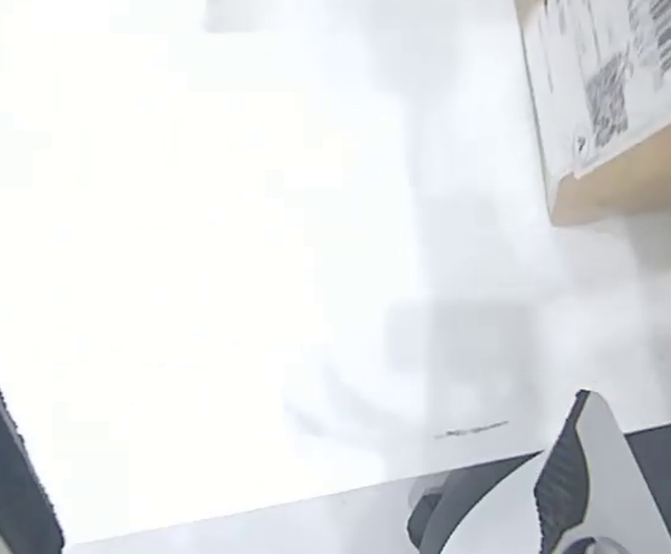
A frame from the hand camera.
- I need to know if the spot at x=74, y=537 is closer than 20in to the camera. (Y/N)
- Y.
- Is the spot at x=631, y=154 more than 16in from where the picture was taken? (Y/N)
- N.
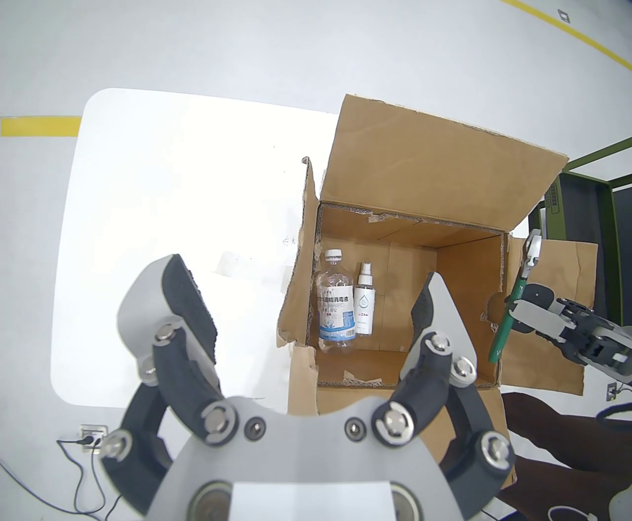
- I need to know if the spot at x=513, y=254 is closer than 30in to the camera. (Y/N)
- Y.
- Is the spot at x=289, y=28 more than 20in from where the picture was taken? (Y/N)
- Y.
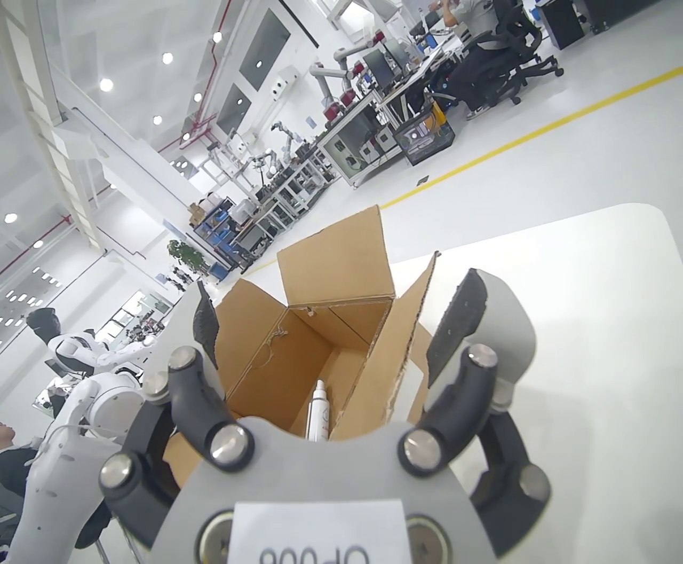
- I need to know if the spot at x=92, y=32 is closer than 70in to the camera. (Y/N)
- N.
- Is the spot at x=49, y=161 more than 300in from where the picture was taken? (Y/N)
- N.
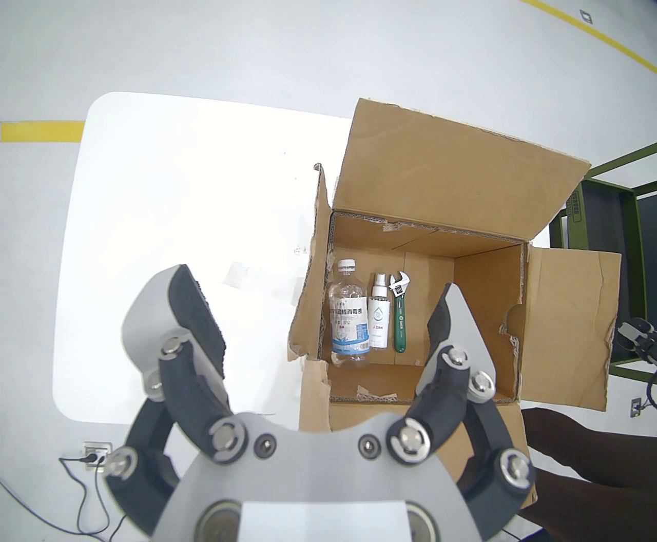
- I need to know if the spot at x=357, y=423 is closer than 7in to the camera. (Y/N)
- N.
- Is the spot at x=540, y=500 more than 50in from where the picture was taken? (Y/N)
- N.
